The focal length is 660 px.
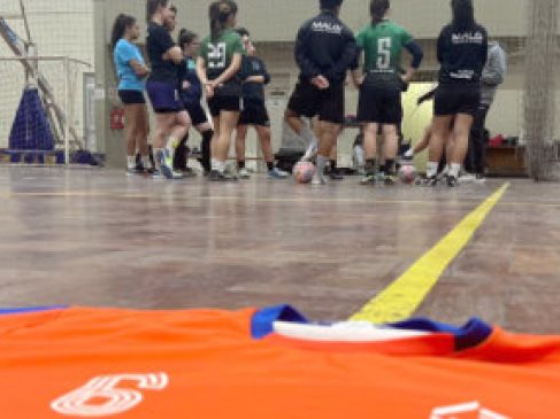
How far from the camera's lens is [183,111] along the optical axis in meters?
8.15

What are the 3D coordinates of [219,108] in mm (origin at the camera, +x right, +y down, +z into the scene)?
(-737, -1226, 8015)

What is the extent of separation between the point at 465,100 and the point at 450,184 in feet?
3.05

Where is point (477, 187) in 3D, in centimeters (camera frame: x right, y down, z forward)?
(218, -24, 722)

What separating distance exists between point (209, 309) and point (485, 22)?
569 inches

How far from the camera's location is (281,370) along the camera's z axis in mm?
928

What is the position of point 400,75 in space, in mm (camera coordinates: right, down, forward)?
(1390, -1548, 7555)

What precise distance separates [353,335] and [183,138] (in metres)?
7.92

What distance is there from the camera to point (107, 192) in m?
5.68

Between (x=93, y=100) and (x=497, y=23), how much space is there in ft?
32.7

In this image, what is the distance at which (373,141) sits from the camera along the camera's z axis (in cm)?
729

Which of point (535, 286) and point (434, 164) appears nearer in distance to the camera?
point (535, 286)

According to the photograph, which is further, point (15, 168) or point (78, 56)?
point (78, 56)

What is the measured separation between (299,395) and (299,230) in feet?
7.20

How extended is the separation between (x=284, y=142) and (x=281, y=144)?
3.61 feet

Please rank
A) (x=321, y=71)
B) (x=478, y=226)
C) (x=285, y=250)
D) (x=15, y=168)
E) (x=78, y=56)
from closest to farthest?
1. (x=285, y=250)
2. (x=478, y=226)
3. (x=321, y=71)
4. (x=15, y=168)
5. (x=78, y=56)

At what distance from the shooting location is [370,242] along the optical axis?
2.59m

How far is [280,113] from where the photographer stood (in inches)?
642

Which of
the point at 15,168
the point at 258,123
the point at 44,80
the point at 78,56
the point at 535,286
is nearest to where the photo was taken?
the point at 535,286

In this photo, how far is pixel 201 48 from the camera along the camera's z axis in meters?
7.78

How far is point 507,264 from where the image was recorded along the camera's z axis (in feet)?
6.81

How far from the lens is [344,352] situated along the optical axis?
3.31ft

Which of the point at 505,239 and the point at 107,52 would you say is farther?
the point at 107,52
